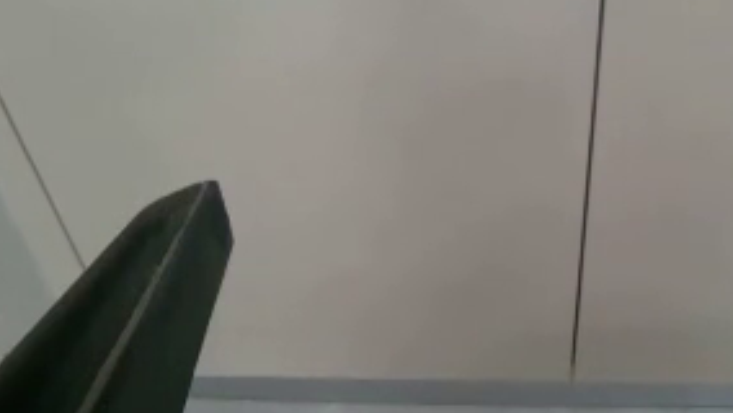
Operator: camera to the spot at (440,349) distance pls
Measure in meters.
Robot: 0.642m
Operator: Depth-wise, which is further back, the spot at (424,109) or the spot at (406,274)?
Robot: the spot at (406,274)
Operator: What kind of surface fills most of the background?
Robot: A plain, pale panelled surface
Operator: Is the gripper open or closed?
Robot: Unclear; only one finger is visible.
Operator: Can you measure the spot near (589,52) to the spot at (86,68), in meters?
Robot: 0.287m
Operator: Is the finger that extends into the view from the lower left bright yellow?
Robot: No, the finger at the lower left is dark, nearly black.
